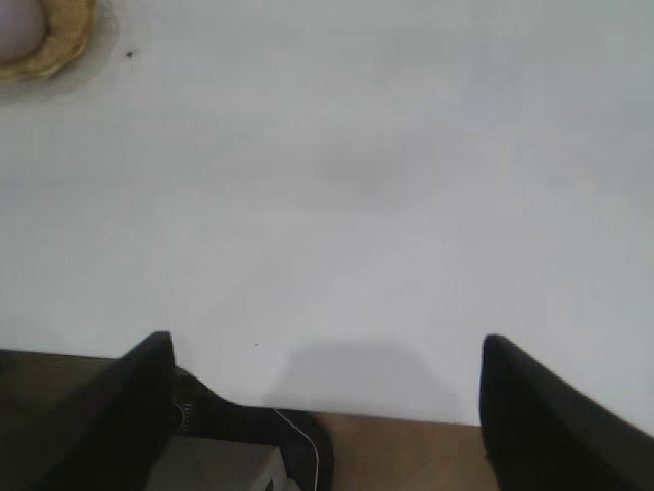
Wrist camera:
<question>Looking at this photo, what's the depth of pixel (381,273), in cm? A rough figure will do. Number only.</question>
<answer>34</answer>
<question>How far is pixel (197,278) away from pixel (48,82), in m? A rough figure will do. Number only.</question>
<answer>0.20</answer>
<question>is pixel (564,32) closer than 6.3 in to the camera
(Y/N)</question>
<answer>N</answer>
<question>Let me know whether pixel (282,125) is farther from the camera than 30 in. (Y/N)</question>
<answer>N</answer>
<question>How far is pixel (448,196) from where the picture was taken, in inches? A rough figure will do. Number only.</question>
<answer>14</answer>
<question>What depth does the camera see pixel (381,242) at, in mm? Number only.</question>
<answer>346</answer>
